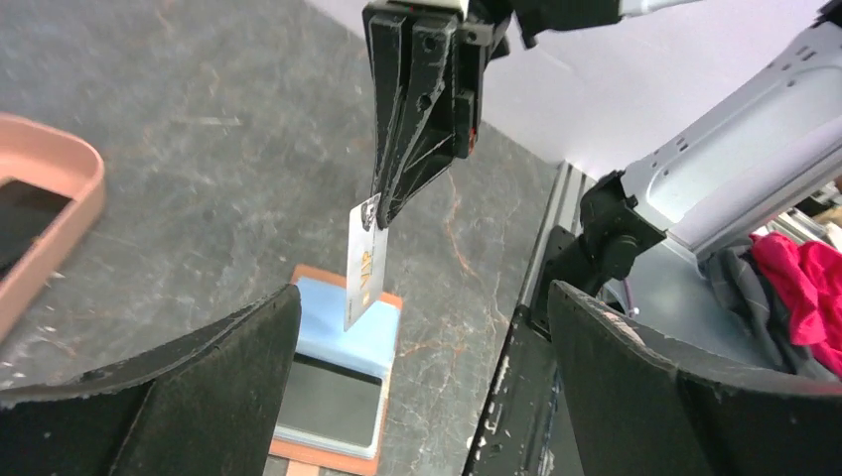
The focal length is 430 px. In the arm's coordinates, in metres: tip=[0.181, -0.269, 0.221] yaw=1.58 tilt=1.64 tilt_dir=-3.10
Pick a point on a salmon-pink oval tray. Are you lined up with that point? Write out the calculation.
Salmon-pink oval tray: at (48, 159)
Going straight down, the gripper lands at: (301, 463)
Error right in the picture ≈ -0.240 m
Error up in the picture ≈ 0.186 m
Picture right, in the arm's axes = (cos(yaw), sin(yaw)) = (cos(1.58), sin(1.58)) = (-0.009, 1.000)
Picture up, in the arm's axes = (-sin(yaw), cos(yaw)) = (-1.000, -0.009)
Move = error right × picture right + error up × picture up = -0.240 × (-0.009, 1.000) + 0.186 × (-1.000, -0.009) = (-0.184, -0.242) m
Goal = tip + move = (0.181, -0.269) + (-0.184, -0.242) = (-0.003, -0.511) m
Length of the move = √((-0.184)² + (-0.242)²) = 0.304 m
Lined up (within 0.02 m)? 0.304 ≥ 0.02, so no
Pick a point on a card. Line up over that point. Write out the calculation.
Card: at (366, 237)
Going straight down, the gripper lands at: (301, 463)
Error right in the picture ≈ -0.004 m
Error up in the picture ≈ 0.095 m
Picture right, in the arm's axes = (cos(yaw), sin(yaw)) = (cos(1.58), sin(1.58)) = (-0.009, 1.000)
Picture up, in the arm's axes = (-sin(yaw), cos(yaw)) = (-1.000, -0.009)
Move = error right × picture right + error up × picture up = -0.004 × (-0.009, 1.000) + 0.095 × (-1.000, -0.009) = (-0.095, -0.005) m
Goal = tip + move = (0.181, -0.269) + (-0.095, -0.005) = (0.086, -0.274) m
Length of the move = √((-0.095)² + (-0.005)²) = 0.095 m
Lined up already (within 0.02 m)? 0.095 ≥ 0.02, so no
